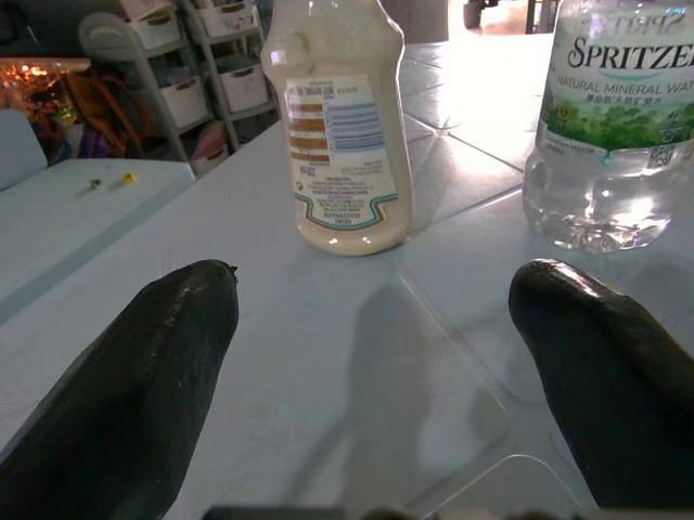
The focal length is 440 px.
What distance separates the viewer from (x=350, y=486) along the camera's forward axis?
13.2 centimetres

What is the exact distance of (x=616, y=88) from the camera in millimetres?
158

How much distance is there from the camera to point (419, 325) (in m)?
0.183

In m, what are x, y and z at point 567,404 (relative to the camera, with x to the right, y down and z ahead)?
(0.039, 0.026, 0.080)

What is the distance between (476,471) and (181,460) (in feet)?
0.303

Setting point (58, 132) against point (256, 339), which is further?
point (58, 132)

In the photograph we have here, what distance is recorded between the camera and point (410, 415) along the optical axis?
0.149m

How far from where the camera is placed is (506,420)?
0.143 meters

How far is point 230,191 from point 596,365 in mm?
284

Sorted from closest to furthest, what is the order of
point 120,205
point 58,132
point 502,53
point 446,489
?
point 446,489
point 502,53
point 120,205
point 58,132

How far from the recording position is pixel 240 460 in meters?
0.143

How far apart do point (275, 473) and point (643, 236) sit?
0.614ft

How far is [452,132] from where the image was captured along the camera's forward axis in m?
0.355

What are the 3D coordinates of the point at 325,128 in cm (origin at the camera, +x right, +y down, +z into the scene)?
(-1.1, -5.6, 18.6)

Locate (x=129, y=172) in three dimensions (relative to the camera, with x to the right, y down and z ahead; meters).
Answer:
(-0.534, -0.209, 1.054)

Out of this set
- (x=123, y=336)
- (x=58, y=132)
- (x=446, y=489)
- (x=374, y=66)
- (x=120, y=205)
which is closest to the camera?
(x=123, y=336)

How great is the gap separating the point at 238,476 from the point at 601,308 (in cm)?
11.8

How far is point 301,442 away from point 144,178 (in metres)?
1.036

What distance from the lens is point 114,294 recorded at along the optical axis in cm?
23.0

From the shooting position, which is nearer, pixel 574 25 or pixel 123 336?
pixel 123 336

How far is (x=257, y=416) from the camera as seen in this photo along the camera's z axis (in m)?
0.156

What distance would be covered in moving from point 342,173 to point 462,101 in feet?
0.892

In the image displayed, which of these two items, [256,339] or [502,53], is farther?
[502,53]
